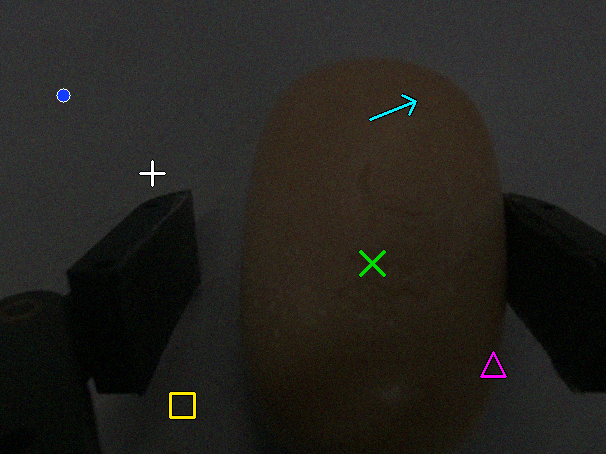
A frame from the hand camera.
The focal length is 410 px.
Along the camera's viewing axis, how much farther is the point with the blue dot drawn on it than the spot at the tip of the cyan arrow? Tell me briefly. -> Close to 34 mm.
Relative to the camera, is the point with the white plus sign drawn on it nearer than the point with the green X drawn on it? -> no
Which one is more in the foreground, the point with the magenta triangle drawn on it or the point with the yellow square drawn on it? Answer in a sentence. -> I'd say the point with the magenta triangle drawn on it.
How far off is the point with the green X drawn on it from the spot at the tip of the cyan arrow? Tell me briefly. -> approx 35 mm
